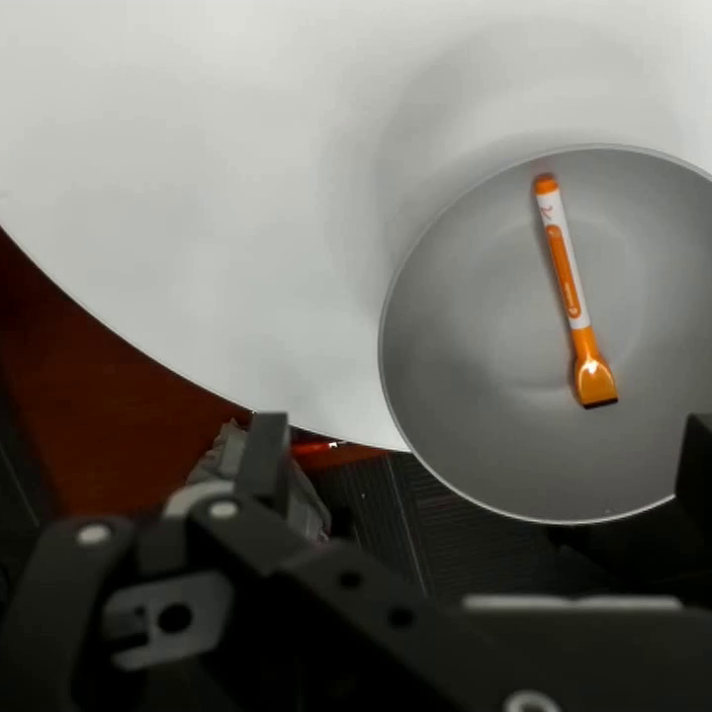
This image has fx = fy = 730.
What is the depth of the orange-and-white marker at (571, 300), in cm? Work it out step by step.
Physical span: about 11.3 cm
Endpoints: (538, 176), (599, 405)
Apparent span = sqrt((599 - 538)^2 + (405 - 176)^2) = 237 px
Distance = focal length * physical span / apparent span = 730 * 11.3 / 237 = 34.8 cm
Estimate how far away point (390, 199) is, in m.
0.351
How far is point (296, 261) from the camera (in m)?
0.362
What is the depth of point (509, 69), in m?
0.330
